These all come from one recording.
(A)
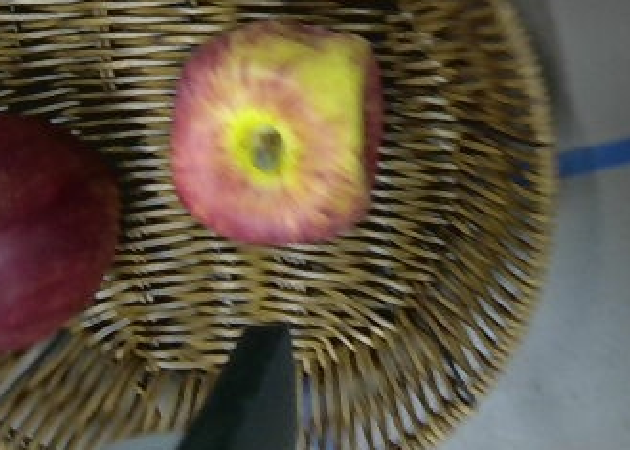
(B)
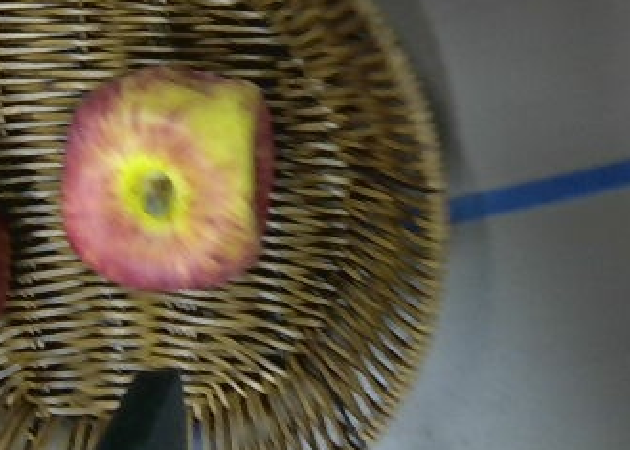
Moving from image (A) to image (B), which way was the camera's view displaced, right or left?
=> right
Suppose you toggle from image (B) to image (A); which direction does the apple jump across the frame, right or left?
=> right
